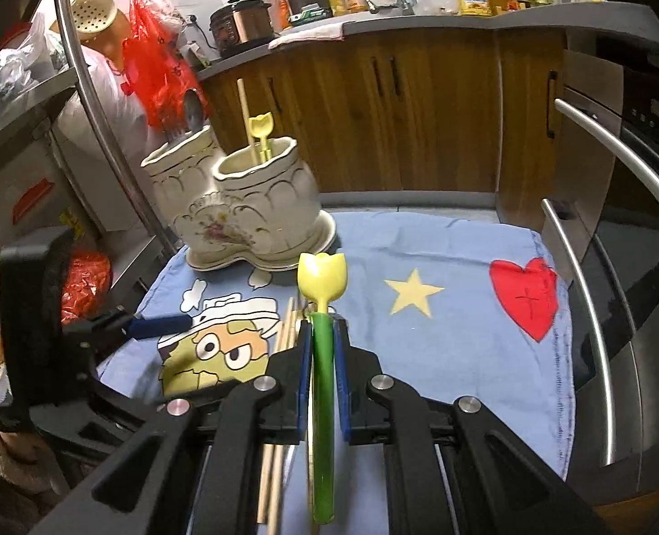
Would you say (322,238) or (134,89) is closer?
(322,238)

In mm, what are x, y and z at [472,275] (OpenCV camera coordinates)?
(128, 8, 225)

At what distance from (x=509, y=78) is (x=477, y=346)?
85.5cm

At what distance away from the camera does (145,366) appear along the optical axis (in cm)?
22.8

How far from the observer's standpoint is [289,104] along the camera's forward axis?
0.945 m

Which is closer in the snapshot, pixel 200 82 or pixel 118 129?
pixel 118 129

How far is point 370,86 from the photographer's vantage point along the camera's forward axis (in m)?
0.823

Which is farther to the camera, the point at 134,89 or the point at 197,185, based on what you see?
the point at 134,89

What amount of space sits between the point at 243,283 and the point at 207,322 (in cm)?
5.8

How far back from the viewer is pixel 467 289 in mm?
217

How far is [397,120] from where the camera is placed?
0.893 metres

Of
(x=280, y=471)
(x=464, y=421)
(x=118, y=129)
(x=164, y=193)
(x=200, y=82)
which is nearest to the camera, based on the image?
(x=464, y=421)

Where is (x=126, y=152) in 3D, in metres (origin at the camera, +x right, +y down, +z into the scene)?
(-0.610, -0.345, 0.625)

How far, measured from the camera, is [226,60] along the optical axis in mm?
819

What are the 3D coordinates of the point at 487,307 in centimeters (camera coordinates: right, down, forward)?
(12.9, 3.3, 20.0)

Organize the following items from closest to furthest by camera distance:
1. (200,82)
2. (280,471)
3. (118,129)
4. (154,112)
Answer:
(280,471) < (118,129) < (154,112) < (200,82)

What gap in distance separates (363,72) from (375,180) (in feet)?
1.501

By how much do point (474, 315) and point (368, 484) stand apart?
0.480 feet

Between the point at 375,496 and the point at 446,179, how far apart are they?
3.619ft

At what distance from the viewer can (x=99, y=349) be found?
0.454 feet

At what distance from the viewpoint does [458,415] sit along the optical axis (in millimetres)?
62

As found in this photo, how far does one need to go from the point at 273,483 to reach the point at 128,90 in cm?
94.5

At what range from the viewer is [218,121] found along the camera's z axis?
106.2 cm
